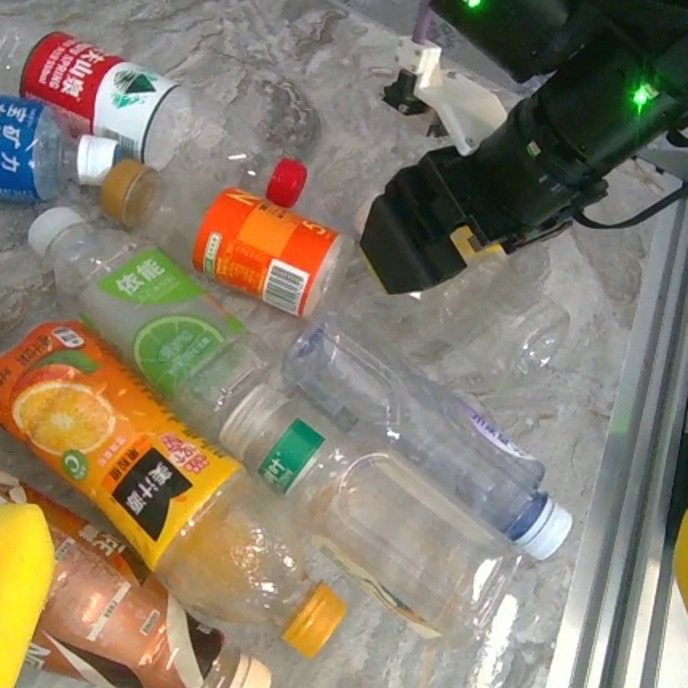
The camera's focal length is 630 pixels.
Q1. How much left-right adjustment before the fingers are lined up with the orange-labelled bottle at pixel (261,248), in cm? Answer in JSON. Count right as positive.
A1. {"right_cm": -5.8}

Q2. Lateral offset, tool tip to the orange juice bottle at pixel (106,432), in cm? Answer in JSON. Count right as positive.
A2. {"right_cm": -11.8}

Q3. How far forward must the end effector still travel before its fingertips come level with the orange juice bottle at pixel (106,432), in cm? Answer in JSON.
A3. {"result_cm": 16.7}

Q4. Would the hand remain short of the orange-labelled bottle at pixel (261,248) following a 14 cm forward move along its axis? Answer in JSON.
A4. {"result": true}

